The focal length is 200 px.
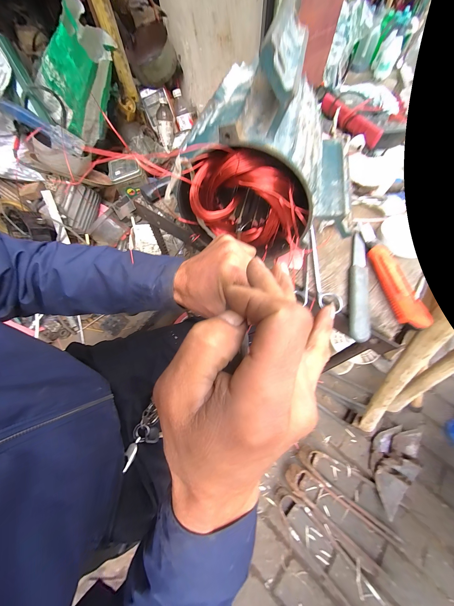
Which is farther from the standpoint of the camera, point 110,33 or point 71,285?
point 110,33

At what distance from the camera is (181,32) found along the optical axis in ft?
2.33

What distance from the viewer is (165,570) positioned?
0.436ft

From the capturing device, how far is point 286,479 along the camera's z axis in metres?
0.79

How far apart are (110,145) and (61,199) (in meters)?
0.34

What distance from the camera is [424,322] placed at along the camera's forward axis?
0.26m

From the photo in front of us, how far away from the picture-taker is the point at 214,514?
114 millimetres

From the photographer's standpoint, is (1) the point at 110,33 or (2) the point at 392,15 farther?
(2) the point at 392,15

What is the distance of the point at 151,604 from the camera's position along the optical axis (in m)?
0.15

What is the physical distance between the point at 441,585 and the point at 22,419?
145.2cm

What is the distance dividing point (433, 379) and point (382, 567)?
0.77 metres

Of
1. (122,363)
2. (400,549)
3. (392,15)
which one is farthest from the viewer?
(392,15)

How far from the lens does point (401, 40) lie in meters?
1.54

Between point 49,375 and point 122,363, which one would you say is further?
point 122,363

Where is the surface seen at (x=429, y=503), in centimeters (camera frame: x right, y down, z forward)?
(82.4, 81.2, 82.9)

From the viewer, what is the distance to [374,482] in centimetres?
83.2

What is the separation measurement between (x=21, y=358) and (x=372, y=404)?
2.714ft

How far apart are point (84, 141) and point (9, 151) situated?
258 mm

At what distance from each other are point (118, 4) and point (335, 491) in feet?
9.39

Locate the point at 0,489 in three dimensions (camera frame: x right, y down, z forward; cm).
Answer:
(-17.7, 14.5, 16.0)

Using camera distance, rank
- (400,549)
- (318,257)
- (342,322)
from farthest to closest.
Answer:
(400,549), (318,257), (342,322)

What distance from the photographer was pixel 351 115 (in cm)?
40.1

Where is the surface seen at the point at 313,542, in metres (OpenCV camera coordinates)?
(0.317, 0.880, 0.750)
